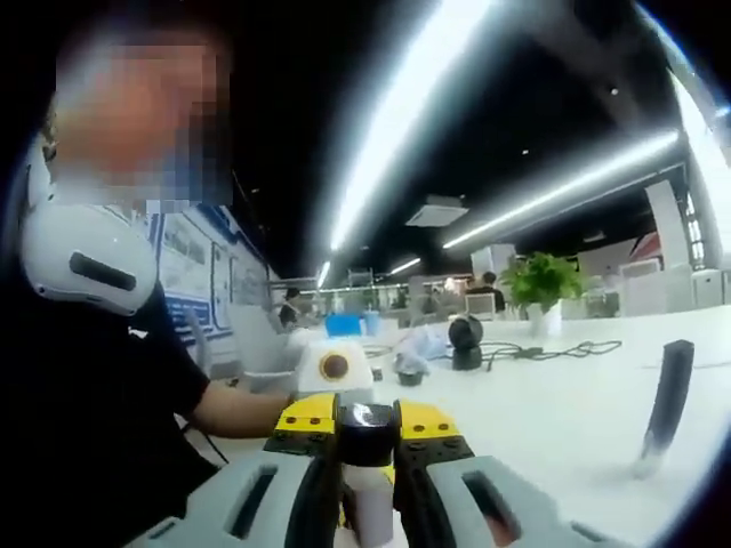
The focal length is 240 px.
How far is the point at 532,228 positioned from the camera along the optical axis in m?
4.228

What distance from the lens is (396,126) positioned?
184.8cm

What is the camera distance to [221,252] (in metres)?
2.631

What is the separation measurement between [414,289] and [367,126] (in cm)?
379.2

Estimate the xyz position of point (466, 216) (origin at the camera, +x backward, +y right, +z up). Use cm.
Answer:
(-421.9, 170.1, 122.7)

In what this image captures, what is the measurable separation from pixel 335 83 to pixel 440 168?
1792 mm

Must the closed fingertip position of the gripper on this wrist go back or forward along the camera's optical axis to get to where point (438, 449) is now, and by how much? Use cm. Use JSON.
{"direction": "back", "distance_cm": 6.5}

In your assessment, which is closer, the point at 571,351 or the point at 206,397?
the point at 206,397

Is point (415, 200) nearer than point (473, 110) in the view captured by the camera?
No

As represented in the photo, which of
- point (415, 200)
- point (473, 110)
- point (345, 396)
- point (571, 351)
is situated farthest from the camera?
point (415, 200)

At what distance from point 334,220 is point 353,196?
3.516 feet

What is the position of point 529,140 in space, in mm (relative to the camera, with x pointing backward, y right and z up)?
(-2059, 1800, 1653)

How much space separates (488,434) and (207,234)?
2.981 meters

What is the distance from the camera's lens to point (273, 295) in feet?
17.259

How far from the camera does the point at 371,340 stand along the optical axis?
1232mm

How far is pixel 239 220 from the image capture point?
3373 mm

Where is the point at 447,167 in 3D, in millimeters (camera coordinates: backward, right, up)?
(-2794, 920, 1483)

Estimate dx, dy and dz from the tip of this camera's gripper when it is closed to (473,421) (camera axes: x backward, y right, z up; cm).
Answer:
(-17.0, 13.5, -15.6)

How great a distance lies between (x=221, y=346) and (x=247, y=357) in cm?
180.0

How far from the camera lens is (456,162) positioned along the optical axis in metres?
2.688

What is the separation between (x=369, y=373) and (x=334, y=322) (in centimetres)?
121.2

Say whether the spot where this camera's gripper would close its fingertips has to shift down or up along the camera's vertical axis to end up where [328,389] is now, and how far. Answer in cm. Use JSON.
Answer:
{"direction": "down", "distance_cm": 4.3}

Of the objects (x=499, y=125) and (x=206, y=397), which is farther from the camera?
(x=499, y=125)

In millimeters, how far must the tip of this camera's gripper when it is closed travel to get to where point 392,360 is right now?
686

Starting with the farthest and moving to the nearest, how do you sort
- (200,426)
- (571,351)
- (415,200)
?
(415,200) → (571,351) → (200,426)

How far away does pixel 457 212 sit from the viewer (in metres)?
3.809

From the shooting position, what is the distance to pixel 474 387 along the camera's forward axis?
430 millimetres
